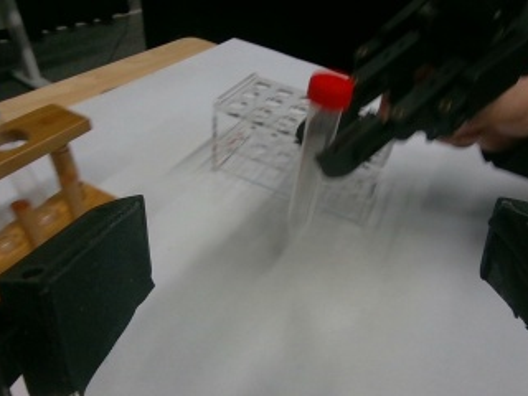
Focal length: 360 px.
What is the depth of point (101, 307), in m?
0.07
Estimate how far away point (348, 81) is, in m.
0.17
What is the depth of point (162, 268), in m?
0.26
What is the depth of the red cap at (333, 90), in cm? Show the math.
True span ≈ 1.9 cm
Endpoints: (310, 86), (350, 94)
Span in the image = sqrt((350 - 310)^2 + (94 - 86)^2) = 41 px
Depth = focal length * true span / span in the image = 360 * 1.9 / 41 = 16.7 cm
